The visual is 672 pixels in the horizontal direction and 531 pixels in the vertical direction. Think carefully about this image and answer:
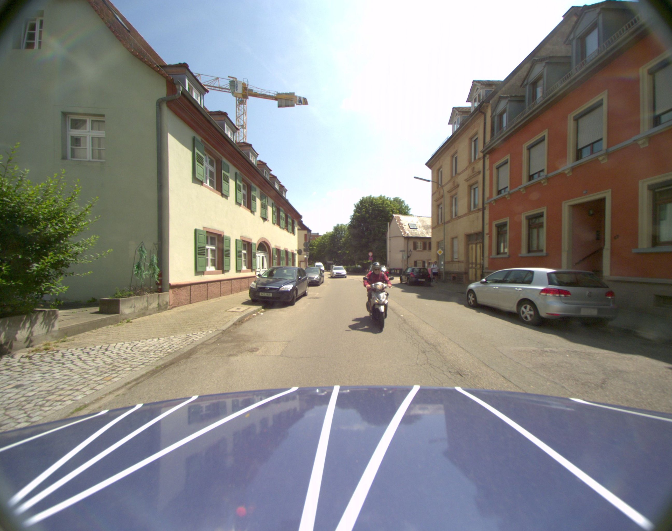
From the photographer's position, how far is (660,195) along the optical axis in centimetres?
658

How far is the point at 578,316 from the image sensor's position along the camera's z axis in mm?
5204

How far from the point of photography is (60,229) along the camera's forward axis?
13.6 feet

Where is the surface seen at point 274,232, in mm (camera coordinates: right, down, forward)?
(-4800, -2741, 18123)

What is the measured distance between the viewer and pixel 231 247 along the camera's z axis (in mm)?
11417

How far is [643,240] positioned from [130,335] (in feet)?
45.6

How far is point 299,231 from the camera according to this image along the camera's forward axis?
31358 millimetres

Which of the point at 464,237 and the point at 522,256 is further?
the point at 464,237

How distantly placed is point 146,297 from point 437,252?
18.8 metres

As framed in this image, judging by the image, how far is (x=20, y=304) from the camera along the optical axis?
392 cm

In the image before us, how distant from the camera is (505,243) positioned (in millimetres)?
12913

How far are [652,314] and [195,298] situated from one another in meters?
14.2

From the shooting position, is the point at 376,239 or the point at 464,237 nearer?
the point at 464,237

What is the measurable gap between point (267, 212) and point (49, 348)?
13.4 meters

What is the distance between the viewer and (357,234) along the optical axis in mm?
43080

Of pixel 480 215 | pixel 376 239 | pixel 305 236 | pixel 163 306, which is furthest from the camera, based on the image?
pixel 376 239

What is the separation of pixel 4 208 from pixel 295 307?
287 inches

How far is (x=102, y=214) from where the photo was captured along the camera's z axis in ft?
23.3

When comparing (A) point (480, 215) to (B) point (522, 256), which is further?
(A) point (480, 215)

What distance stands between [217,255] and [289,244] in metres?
12.2

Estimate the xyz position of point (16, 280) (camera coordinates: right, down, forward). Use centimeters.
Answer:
(-520, 20, 383)

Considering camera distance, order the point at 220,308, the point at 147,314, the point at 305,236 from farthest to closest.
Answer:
the point at 305,236
the point at 220,308
the point at 147,314

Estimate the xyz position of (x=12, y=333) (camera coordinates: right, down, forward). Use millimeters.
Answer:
(-5291, 1067, 3843)
